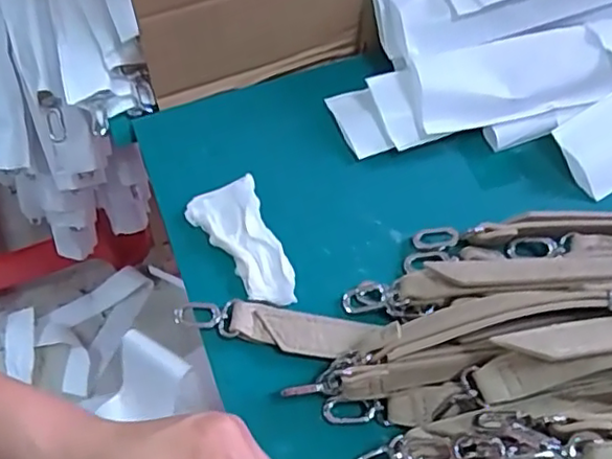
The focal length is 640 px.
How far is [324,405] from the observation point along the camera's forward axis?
0.375 m

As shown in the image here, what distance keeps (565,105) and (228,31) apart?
0.242 meters

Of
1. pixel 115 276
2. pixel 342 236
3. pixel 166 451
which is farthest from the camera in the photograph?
pixel 115 276

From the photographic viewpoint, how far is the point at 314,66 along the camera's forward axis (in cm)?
51.5

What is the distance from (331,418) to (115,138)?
267 mm

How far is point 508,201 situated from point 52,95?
372mm

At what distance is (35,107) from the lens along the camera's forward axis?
1.847ft

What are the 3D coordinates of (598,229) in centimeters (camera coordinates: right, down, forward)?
(18.2, 0.2, 42.3)

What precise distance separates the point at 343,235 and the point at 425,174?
77mm

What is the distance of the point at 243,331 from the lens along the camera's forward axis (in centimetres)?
39.0

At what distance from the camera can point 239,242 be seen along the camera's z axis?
42.6 cm

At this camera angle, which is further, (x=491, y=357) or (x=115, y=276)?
(x=115, y=276)

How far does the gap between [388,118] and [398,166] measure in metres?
0.040

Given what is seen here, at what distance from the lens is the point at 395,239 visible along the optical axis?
17.37 inches

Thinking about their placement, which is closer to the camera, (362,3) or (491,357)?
(491,357)

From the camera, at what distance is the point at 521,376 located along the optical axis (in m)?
0.342

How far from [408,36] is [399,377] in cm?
24.7

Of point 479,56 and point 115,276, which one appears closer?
point 479,56

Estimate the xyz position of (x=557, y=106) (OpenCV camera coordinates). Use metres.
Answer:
(0.174, -0.084, 0.479)

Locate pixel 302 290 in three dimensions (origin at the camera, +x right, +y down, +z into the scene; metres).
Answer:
(-0.003, 0.040, 0.414)

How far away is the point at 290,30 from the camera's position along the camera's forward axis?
1.614ft

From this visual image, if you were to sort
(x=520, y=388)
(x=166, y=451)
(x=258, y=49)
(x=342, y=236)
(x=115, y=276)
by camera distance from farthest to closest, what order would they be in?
(x=115, y=276)
(x=258, y=49)
(x=342, y=236)
(x=520, y=388)
(x=166, y=451)

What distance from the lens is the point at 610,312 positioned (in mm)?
336
